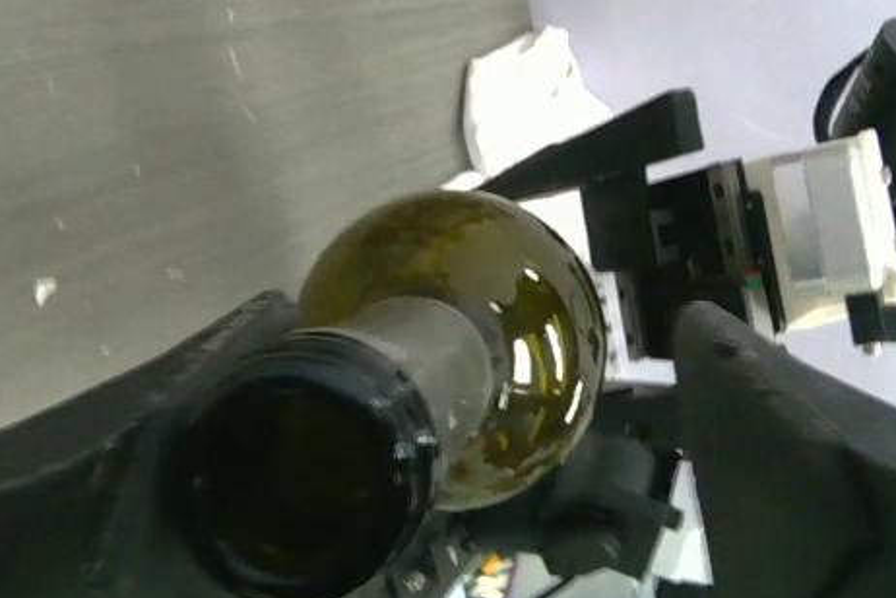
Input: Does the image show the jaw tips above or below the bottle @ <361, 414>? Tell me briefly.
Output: In the image, the jaw tips are above the bottle @ <361, 414>.
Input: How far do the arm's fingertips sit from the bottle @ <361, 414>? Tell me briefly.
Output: The bottle @ <361, 414> sits 6.7 centimetres from the gripper's fingertips.
